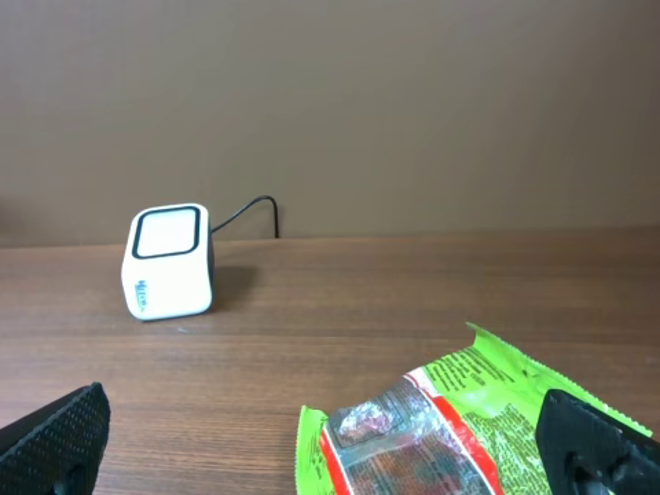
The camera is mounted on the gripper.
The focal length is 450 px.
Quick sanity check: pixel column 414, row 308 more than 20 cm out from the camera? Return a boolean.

true

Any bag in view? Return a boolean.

true

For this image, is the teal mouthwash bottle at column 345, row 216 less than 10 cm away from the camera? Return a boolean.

not in the image

